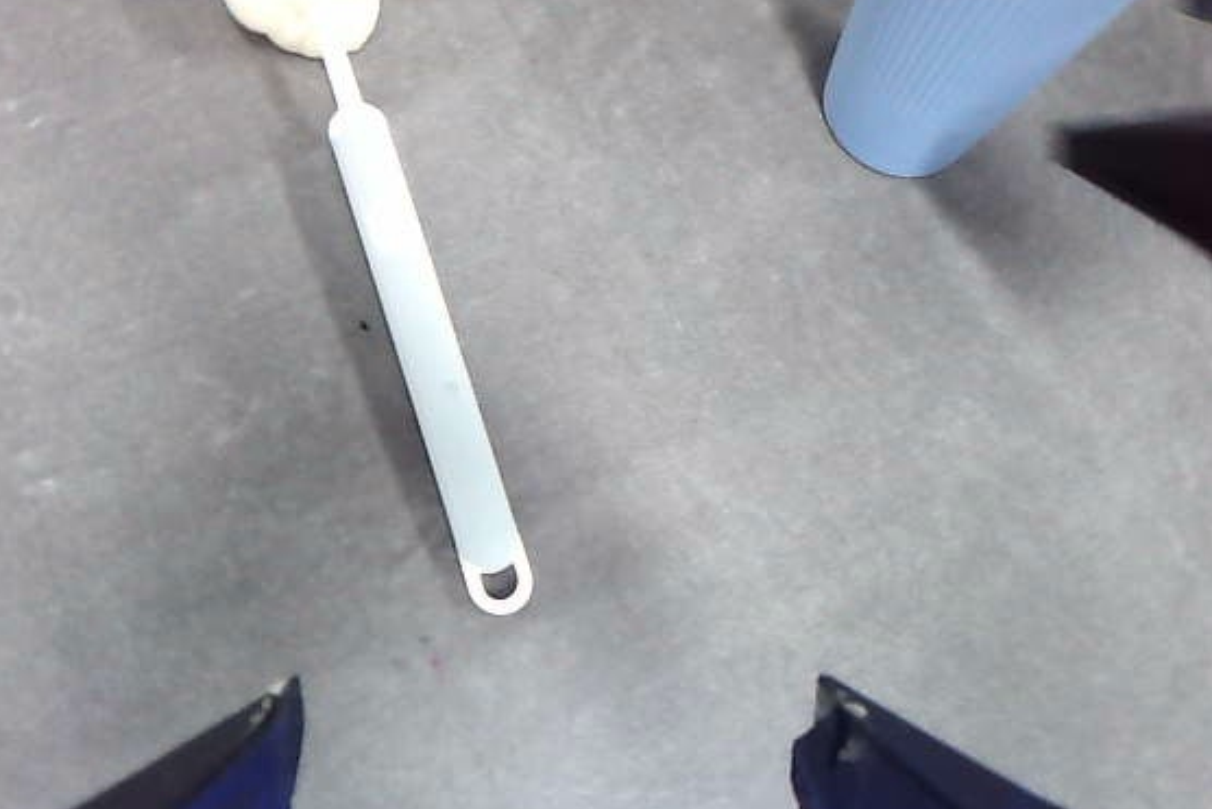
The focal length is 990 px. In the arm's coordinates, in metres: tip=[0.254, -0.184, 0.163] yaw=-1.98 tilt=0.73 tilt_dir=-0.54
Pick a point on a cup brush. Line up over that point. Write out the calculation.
Cup brush: pixel (421, 336)
Going straight down, the gripper lands at: (496, 807)
Error right in the picture ~ -0.025 m
Error up in the picture ~ 0.134 m
Picture right, in the arm's axes = (cos(yaw), sin(yaw)) = (cos(-1.98), sin(-1.98)) = (-0.398, -0.917)
Picture up, in the arm's axes = (-sin(yaw), cos(yaw)) = (0.917, -0.398)
Move = error right * picture right + error up * picture up = -0.025 * (-0.398, -0.917) + 0.134 * (0.917, -0.398) = (0.133, -0.030) m
Target = tip + move = (0.254, -0.184) + (0.133, -0.030) = (0.387, -0.214) m
Distance to move = sqrt(0.133**2 + (-0.030)**2) = 0.136 m
Lined up before the move (within 0.02 m)? 0.136 >= 0.02, so no
